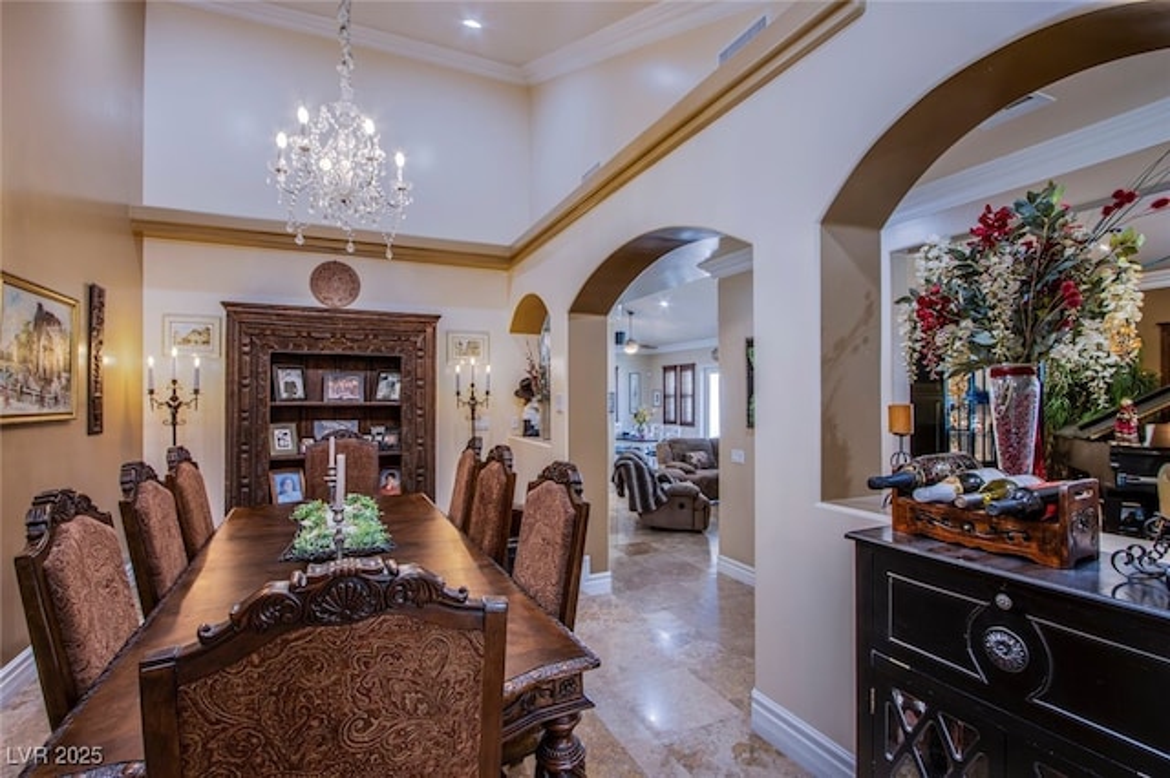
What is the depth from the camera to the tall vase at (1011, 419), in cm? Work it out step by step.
Edges: (1014, 364), (1014, 474)
Physical size across the line of sight ≈ 31.9 cm
Apparent size = 474 − 364 = 110 px
Focal length ≈ 550 px
Depth = focal length × physical size ÷ apparent size = 550 × 31.9 ÷ 110 = 159.5 cm
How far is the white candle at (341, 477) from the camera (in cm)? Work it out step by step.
Edges: (341, 453), (340, 507)
Physical size across the line of sight ≈ 21.6 cm
Apparent size = √((341 − 340)² + (507 − 453)²) = 54 px
Depth = focal length × physical size ÷ apparent size = 550 × 21.6 ÷ 54 = 220.0 cm
